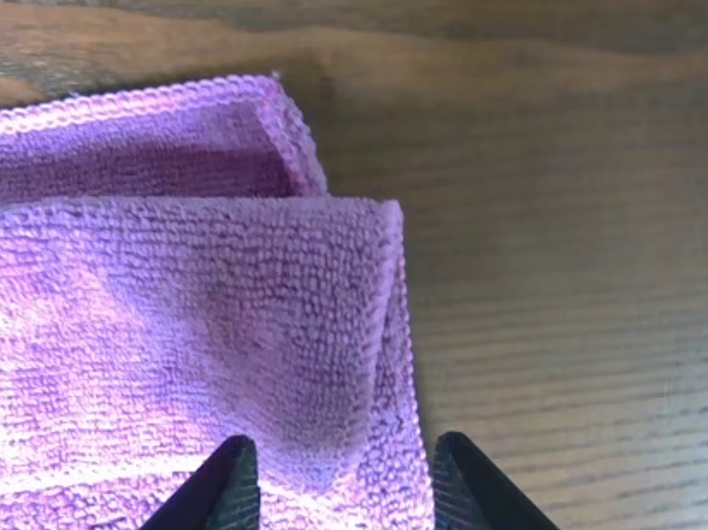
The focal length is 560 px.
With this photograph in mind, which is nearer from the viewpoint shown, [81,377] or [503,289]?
[81,377]

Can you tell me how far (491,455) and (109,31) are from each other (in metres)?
0.136

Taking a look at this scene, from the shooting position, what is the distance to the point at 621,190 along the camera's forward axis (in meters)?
0.145

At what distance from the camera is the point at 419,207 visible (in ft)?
0.447

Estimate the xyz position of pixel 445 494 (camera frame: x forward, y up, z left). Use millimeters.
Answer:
(80, -33, -13)

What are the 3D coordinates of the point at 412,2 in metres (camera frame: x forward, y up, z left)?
(0.132, 0.062, -0.014)

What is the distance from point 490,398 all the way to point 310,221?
7.5cm

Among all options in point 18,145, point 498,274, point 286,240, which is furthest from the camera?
point 498,274

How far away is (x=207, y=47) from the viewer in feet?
0.409

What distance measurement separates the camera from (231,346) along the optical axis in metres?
0.105

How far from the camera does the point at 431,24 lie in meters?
0.134

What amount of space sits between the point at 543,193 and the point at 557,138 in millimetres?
14

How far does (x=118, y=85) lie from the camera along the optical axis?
0.122 meters

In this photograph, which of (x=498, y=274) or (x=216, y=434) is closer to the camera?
(x=216, y=434)

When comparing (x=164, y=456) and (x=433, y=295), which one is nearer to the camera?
(x=164, y=456)

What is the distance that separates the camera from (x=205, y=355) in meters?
0.107

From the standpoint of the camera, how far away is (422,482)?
126 mm

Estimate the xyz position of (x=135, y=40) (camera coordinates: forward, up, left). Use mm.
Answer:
(122, 50, 48)

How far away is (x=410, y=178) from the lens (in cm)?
13.5

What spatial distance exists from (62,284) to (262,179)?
0.156 ft

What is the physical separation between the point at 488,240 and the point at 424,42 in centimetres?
5.0

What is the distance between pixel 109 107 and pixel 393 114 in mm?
64

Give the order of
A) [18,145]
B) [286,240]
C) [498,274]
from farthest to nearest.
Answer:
[498,274] → [18,145] → [286,240]
